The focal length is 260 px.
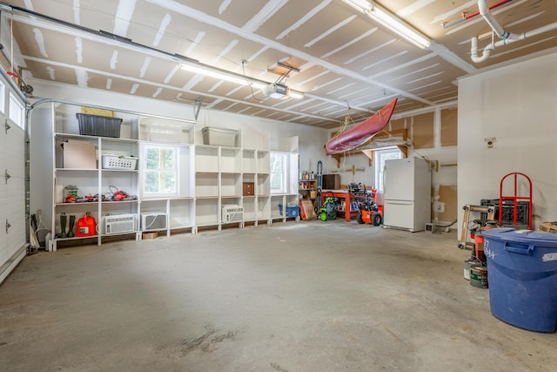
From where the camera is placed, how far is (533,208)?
417 centimetres

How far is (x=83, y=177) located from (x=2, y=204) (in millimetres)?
2206

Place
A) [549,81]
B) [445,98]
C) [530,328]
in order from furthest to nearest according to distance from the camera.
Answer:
[445,98] → [549,81] → [530,328]

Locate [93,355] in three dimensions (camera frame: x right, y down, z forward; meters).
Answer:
(-1.24, 1.13, 1.76)

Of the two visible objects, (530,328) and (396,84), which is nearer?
(530,328)

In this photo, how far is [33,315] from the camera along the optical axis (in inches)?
90.1

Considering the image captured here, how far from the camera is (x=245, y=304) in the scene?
8.15ft

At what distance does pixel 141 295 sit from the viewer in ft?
8.82

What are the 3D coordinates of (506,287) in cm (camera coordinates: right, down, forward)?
(181, 80, 209)

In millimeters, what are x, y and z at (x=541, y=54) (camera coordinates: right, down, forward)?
(4027, -2010, 4027)

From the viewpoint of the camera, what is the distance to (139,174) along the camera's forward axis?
5.33 metres

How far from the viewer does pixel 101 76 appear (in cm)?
468

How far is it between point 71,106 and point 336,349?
242 inches

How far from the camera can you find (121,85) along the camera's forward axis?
515 cm

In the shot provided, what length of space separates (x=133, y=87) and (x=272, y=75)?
9.30 feet

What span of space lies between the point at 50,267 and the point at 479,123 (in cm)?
724

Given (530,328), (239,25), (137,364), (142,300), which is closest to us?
(137,364)

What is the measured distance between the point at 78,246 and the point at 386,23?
19.7ft

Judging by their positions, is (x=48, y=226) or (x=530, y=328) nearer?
(x=530, y=328)

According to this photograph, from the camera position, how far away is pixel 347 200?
25.3 feet

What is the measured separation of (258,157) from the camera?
7.40m

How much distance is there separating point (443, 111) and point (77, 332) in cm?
767

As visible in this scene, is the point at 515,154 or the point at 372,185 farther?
the point at 372,185
